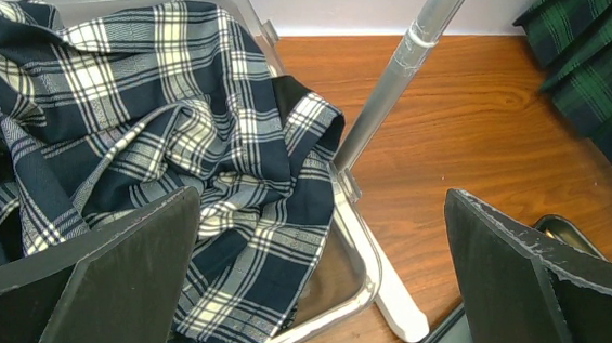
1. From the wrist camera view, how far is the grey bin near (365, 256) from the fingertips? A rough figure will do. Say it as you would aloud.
twenty-five centimetres
